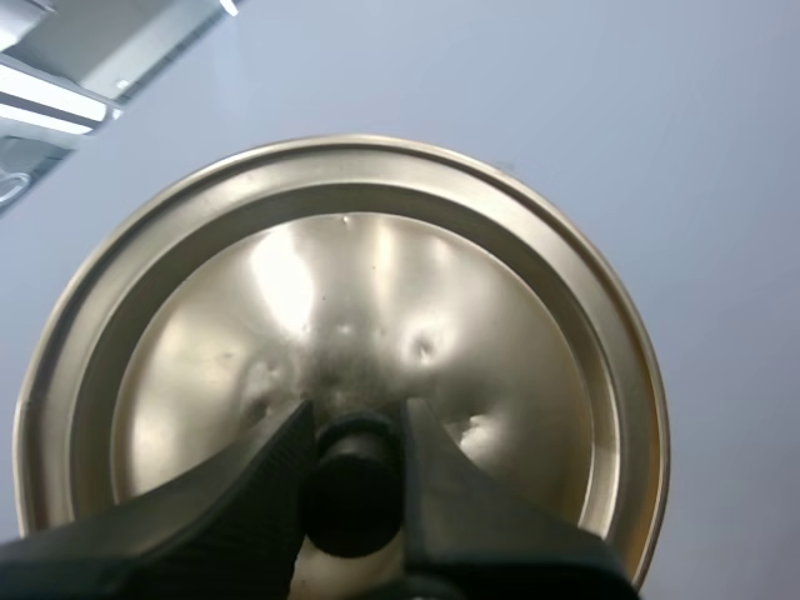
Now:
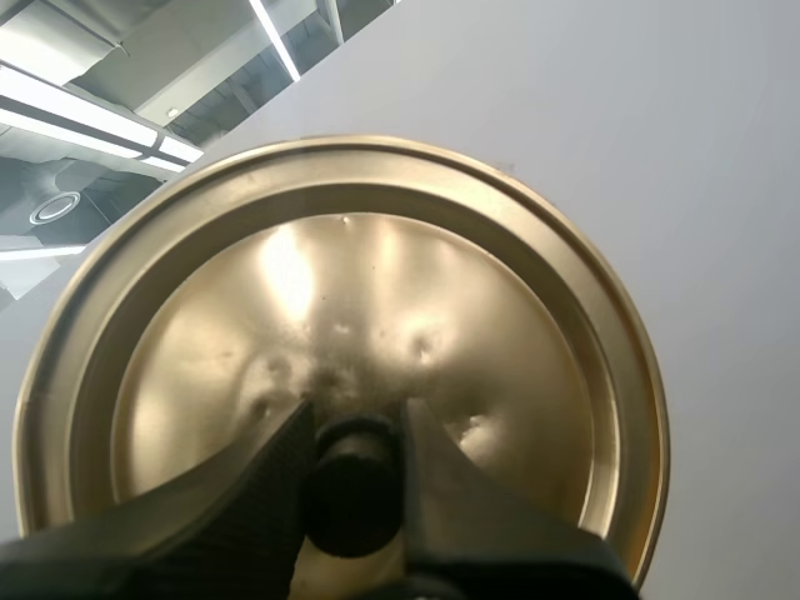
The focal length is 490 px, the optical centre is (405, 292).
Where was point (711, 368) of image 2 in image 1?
[676, 310]
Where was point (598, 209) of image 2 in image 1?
[556, 151]
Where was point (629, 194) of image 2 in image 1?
[588, 134]
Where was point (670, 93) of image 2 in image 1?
[628, 24]
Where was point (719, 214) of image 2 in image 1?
[680, 151]
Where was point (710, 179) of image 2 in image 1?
[670, 115]
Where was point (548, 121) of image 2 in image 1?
[501, 60]
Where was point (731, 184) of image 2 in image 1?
[692, 119]
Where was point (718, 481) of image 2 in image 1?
[685, 422]
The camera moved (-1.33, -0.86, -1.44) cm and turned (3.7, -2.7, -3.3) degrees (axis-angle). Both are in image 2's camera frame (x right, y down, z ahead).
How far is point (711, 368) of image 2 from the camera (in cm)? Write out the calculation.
Match in image 1: (676, 310)
Lens distortion: small
Without the rotation = (676, 310) rotated by (-3.7, 2.7, 3.3) degrees = (706, 360)
Shift in y = 360 - 368 = -8 px, too small to triangulate
Depth by eye ≈ 35.1 cm
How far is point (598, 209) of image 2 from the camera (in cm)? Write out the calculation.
Match in image 1: (556, 151)
Lens distortion: small
Without the rotation = (556, 151) rotated by (-3.7, 2.7, 3.3) degrees = (586, 192)
Shift in y = 192 - 209 = -17 px
Pixels from centre = 192 - 292 = -100 px
Depth = (focal length * move down - pixels from centre * move ahead) / shift = (490 * (-0.86) - (-100) * (-1.44)) / (-17) = (-421.4 - 144) / (-17) = -565.4 / (-17) = 33.3 cm
